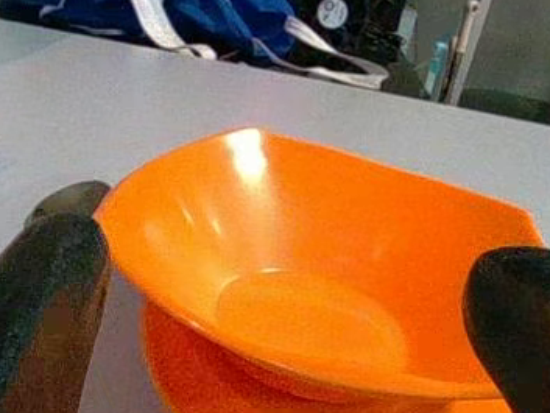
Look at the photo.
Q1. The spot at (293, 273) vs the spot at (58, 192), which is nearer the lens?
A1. The spot at (293, 273)

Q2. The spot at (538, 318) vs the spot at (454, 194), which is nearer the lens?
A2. The spot at (538, 318)

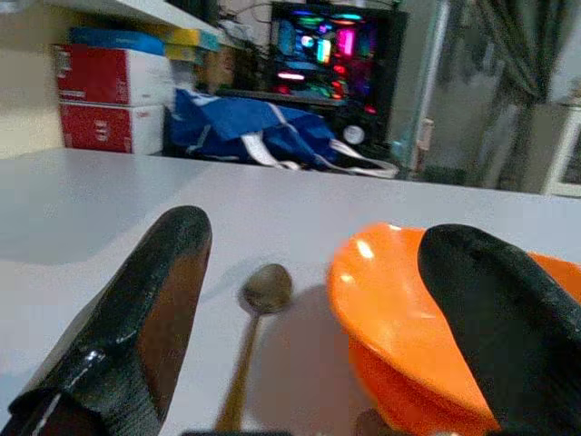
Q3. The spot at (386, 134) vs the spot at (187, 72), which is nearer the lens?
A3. The spot at (187, 72)

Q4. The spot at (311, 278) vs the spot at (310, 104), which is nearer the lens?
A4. The spot at (311, 278)

